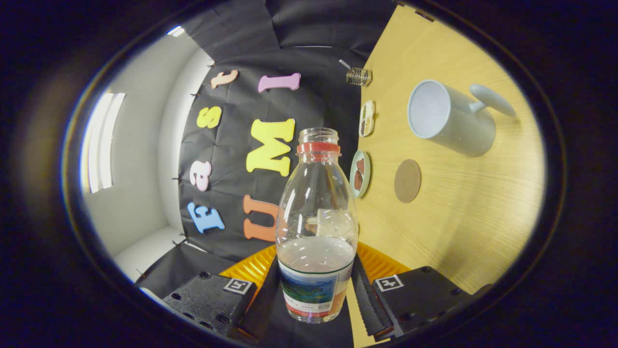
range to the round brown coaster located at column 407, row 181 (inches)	11.8
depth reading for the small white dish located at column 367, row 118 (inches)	22.8
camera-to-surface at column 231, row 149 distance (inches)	35.7
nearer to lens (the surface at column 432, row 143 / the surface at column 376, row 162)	surface at column 432, row 143
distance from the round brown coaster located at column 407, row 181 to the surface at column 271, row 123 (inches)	31.6
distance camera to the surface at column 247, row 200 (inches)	36.1
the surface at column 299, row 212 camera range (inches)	3.6
